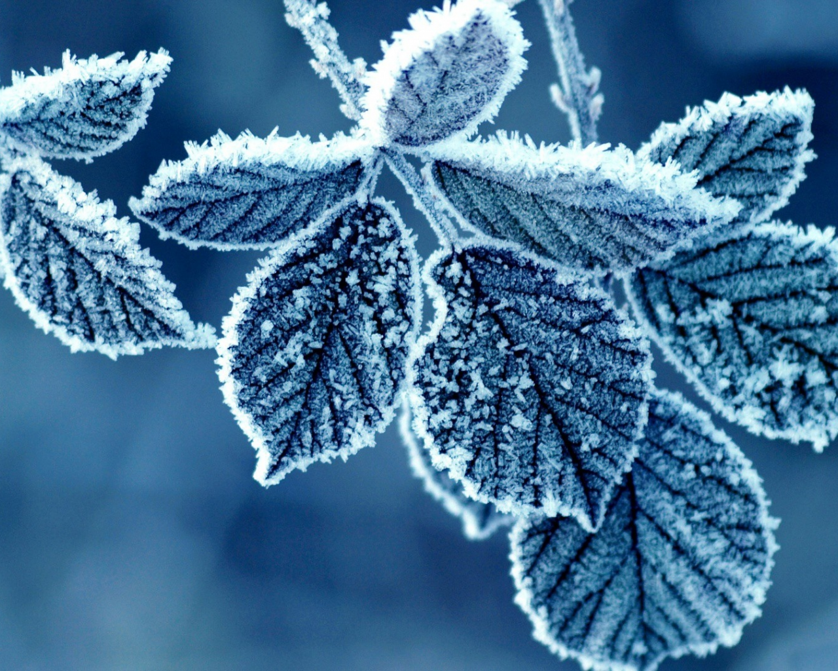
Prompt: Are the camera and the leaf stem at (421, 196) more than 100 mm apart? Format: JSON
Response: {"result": true}

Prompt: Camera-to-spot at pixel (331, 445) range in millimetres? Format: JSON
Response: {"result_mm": 157}

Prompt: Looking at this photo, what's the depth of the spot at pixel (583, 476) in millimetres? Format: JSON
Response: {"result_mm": 161}

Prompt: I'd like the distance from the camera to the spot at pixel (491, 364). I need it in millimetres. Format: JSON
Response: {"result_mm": 161}

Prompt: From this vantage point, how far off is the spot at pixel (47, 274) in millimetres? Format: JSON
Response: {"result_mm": 169}

